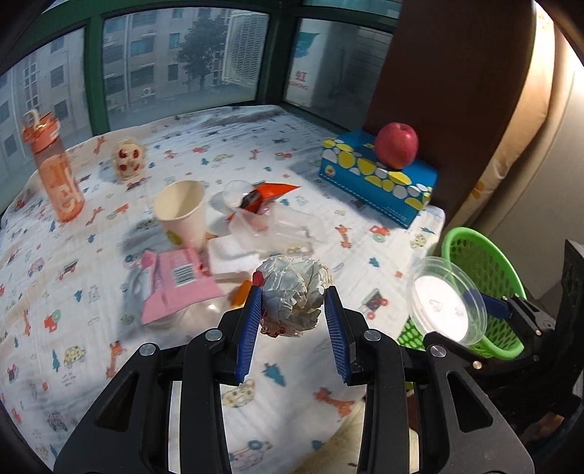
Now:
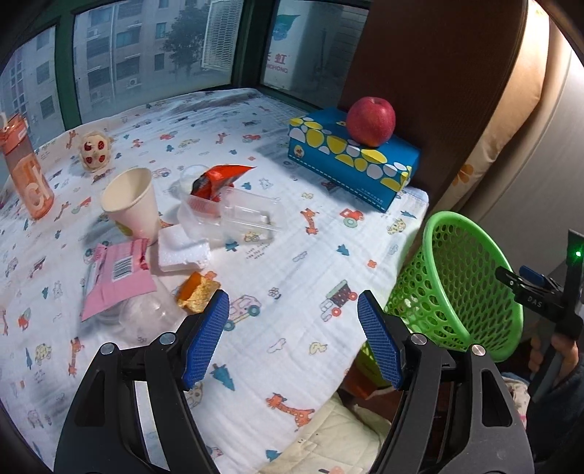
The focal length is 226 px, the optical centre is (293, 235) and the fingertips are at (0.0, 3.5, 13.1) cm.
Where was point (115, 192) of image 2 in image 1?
[165, 201]
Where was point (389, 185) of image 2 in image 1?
[412, 204]
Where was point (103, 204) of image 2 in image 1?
[155, 212]
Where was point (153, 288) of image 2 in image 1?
[219, 294]
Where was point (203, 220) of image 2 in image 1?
[253, 233]
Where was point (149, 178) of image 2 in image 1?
[201, 191]
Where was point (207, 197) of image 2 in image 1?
[254, 211]
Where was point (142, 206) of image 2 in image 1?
[195, 217]
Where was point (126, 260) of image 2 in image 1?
[187, 267]
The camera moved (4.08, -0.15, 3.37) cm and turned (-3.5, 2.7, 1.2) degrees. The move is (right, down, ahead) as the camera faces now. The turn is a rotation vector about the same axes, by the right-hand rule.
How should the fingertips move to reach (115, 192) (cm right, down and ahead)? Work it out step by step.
Same point in image 1: (165, 201)
Lens distortion: too large to triangulate
Estimated depth ≈ 20.6 cm
Right of the camera ≈ -21.7 cm
Down from the camera ≈ -5.3 cm
Offset = (right, down, depth) - fingertips = (-21.7, -5.3, 20.6) - (0.0, 3.5, 13.1) = (-21.7, -8.8, 7.5) cm
Between the fingers? no
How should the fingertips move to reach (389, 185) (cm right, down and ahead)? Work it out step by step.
Same point in image 1: (412, 204)
Lens distortion: too large to triangulate
Estimated depth ≈ 32.1 cm
Right of the camera ≈ 14.8 cm
Down from the camera ≈ -7.8 cm
Offset = (right, down, depth) - fingertips = (14.8, -7.8, 32.1) - (0.0, 3.5, 13.1) = (14.8, -11.3, 19.0) cm
Between the fingers? no
